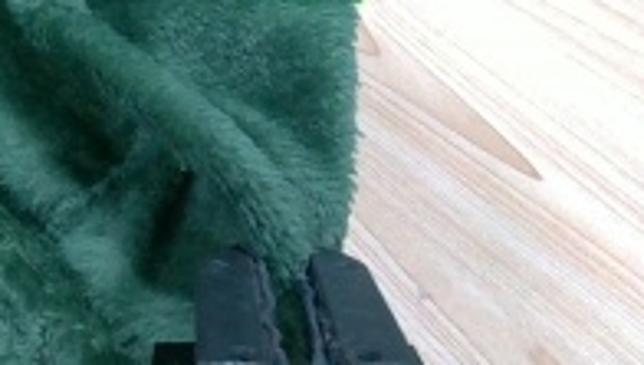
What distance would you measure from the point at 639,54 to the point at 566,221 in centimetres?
8.5

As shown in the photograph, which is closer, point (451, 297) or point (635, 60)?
point (451, 297)

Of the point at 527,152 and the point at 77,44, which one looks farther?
the point at 527,152

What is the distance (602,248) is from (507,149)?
0.147 ft

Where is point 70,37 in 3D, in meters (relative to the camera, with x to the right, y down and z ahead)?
(-0.036, -0.021, 0.100)

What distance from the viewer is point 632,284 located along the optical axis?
0.789ft

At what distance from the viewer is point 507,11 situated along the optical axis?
29.6 centimetres

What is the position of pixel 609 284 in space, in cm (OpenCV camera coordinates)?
(9.0, 3.3, 23.9)

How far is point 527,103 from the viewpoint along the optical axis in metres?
0.273

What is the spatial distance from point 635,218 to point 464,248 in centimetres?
6.1

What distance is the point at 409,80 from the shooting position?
27.0 cm

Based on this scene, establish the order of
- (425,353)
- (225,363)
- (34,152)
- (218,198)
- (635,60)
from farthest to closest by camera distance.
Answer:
(635,60)
(425,353)
(34,152)
(218,198)
(225,363)

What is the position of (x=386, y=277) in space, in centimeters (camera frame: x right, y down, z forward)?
(1.9, 3.0, 22.6)

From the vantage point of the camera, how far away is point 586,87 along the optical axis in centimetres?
28.2

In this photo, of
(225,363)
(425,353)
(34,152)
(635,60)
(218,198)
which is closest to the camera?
(225,363)

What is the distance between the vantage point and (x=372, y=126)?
10.07 inches

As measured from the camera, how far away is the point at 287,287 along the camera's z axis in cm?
9.6

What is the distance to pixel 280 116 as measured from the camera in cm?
10.3

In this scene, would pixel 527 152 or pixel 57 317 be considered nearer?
pixel 57 317

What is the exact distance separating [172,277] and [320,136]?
0.032 meters

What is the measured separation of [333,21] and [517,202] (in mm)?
163

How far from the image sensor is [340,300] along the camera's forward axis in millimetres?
88

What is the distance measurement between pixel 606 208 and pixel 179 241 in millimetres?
185
